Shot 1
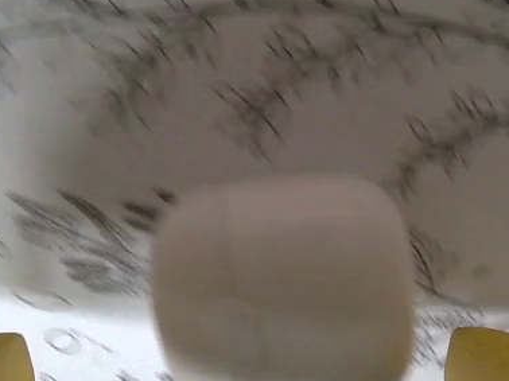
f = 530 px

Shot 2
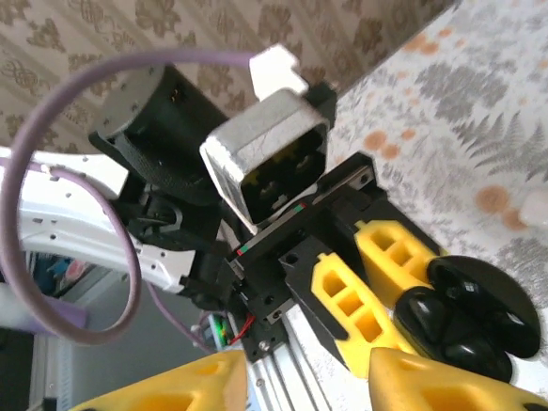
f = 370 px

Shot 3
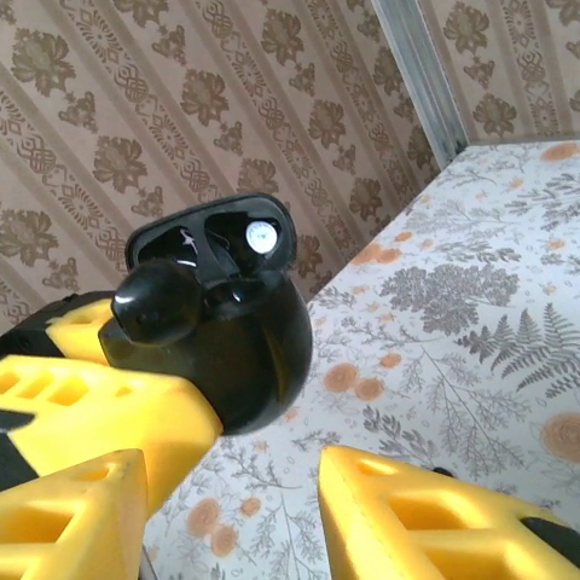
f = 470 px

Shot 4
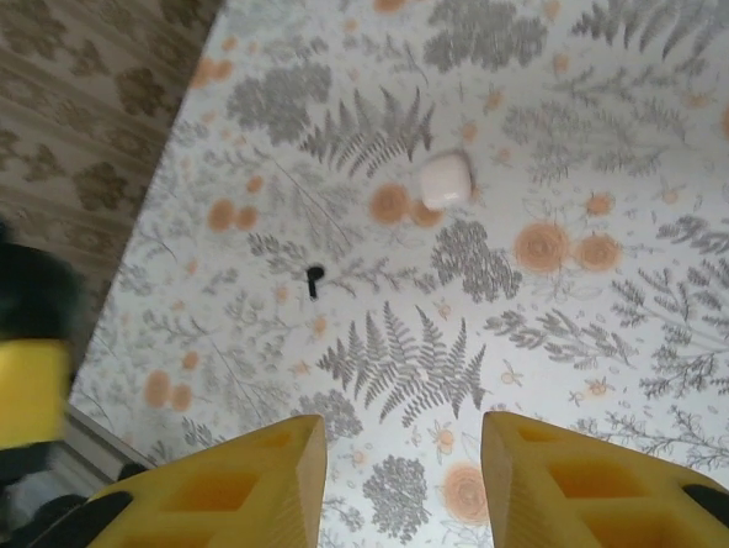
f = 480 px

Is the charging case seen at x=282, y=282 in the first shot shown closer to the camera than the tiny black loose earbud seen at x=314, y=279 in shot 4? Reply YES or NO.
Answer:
YES
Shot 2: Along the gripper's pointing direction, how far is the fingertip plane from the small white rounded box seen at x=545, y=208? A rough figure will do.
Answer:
about 313 mm
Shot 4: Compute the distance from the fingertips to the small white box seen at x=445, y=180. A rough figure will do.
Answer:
about 333 mm
